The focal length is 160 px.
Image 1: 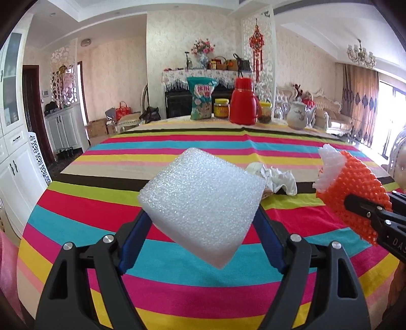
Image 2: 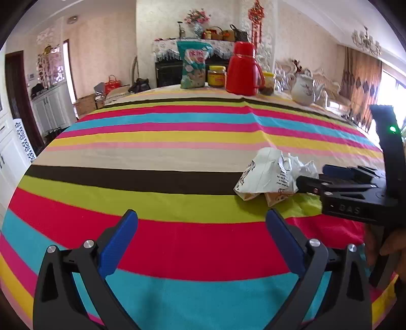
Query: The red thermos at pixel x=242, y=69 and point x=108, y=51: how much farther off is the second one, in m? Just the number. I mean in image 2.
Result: 1.865
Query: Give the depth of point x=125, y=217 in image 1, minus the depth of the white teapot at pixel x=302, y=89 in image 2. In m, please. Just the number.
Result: -0.297
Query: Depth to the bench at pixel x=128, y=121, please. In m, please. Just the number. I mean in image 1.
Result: 2.441
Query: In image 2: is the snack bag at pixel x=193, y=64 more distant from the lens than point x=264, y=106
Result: Yes.
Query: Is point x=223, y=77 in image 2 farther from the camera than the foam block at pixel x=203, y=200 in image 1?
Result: Yes.
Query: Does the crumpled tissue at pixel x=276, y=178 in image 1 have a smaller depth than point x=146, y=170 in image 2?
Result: No.
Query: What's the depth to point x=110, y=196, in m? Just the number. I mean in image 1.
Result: 0.281
